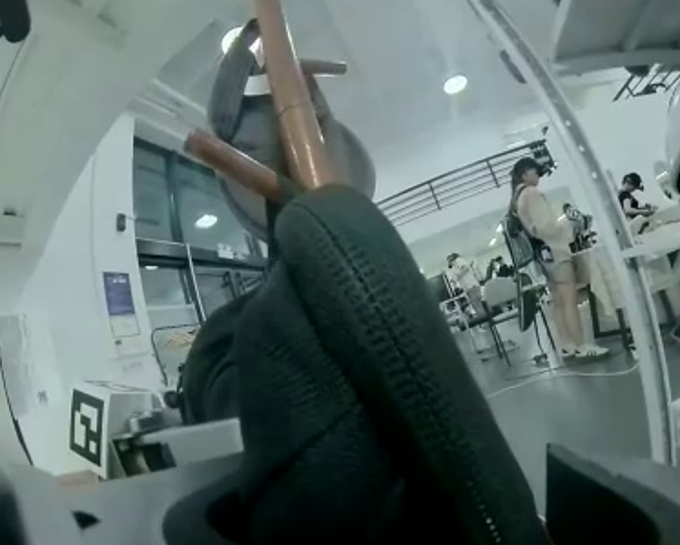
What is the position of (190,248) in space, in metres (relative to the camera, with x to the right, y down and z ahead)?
(-2.156, -0.371, 4.003)

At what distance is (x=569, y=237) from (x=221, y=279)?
14.829ft

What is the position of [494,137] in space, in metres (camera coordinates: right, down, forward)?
(3.292, -3.220, 5.368)

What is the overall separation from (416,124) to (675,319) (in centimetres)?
607.0

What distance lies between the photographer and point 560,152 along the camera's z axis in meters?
4.474

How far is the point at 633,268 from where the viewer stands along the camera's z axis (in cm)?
30.6

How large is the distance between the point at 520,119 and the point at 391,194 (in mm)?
3534

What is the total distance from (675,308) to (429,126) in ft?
19.659

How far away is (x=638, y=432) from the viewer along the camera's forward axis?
520mm

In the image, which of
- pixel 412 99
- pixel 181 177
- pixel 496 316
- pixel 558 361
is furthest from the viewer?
pixel 412 99

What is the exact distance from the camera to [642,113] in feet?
6.857

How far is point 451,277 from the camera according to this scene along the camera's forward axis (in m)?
4.610

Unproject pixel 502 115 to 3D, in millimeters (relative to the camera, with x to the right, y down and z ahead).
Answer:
(3408, -3748, 5214)

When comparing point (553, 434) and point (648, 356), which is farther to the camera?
point (553, 434)

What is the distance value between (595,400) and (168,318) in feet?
13.856

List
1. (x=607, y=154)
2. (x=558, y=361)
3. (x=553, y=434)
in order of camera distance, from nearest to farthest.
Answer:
(x=553, y=434) < (x=558, y=361) < (x=607, y=154)

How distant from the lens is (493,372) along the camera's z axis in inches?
79.84

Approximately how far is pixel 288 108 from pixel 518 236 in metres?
1.798

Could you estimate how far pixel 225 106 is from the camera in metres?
0.273

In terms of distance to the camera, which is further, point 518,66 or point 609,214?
point 518,66

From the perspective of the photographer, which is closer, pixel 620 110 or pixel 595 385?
pixel 595 385

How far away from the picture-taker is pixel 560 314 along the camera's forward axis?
1.448 m

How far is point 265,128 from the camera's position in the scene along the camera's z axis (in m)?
0.280
